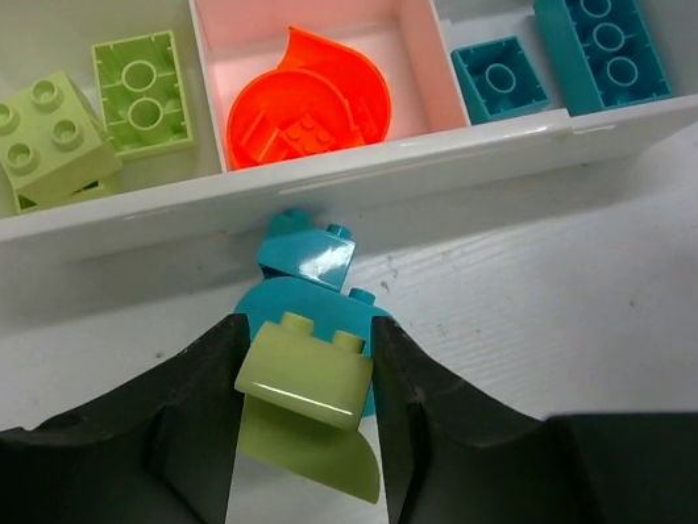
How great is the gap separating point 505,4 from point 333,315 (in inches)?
6.61

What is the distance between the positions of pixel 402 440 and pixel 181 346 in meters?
0.138

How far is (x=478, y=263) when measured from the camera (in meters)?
0.214

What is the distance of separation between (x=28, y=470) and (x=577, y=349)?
0.678 ft

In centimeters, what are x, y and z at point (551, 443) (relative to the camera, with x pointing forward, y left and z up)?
(3.7, -1.4, -1.3)

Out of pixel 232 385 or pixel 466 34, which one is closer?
pixel 232 385

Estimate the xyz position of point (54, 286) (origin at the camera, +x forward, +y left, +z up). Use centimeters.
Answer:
(20.0, 11.7, -1.0)

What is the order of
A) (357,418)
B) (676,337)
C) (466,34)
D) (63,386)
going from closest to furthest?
(357,418) → (63,386) → (676,337) → (466,34)

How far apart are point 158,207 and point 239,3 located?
0.101 metres

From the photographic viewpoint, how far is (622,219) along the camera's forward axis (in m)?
0.223

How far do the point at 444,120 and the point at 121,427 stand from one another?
0.164 metres

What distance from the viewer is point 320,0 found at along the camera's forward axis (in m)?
0.209

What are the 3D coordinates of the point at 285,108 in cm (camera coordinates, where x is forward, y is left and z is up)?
(19.2, 2.4, 5.7)

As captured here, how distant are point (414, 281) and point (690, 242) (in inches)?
4.81

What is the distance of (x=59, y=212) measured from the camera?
0.473 ft

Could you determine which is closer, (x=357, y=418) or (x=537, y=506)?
(x=537, y=506)

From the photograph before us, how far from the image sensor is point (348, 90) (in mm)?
194

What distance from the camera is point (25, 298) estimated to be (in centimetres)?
19.8

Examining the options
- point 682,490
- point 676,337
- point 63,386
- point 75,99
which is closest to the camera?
point 682,490

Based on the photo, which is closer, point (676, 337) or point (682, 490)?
point (682, 490)

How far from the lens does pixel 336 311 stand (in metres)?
0.175

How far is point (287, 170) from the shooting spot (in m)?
0.151

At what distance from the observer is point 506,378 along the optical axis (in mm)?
205
